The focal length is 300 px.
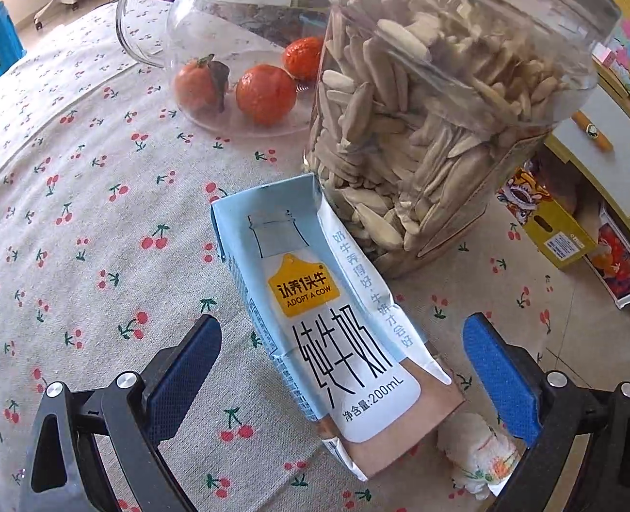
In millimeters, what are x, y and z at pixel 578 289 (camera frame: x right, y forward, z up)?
(678, 550, -105)

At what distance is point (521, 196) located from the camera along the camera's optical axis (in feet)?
1.749

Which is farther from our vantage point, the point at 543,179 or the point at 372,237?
the point at 543,179

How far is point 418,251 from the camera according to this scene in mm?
131

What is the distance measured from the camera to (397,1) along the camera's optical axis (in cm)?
6.3

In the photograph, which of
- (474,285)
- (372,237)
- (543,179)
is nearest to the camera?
(372,237)

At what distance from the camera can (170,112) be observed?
0.185 m

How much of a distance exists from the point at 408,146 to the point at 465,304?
0.102m

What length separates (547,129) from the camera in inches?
2.69

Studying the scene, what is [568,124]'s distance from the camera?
0.399 meters

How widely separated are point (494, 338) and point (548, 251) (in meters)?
0.687

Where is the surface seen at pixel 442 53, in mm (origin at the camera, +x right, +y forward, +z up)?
(34, 63, 56)

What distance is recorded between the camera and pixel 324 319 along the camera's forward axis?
114 millimetres

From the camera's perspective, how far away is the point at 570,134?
0.409m

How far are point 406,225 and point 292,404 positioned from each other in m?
0.095

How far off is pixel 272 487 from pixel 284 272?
0.100 metres

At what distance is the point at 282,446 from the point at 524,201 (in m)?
0.663

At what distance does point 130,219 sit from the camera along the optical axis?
0.493 feet

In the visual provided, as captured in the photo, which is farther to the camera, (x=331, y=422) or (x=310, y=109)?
(x=310, y=109)

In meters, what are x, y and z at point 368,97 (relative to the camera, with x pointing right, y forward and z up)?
(0.018, 0.092, 0.055)

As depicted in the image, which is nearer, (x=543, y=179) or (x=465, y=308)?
(x=465, y=308)

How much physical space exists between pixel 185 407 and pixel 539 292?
218 mm

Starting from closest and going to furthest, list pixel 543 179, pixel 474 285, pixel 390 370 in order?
pixel 390 370 → pixel 474 285 → pixel 543 179
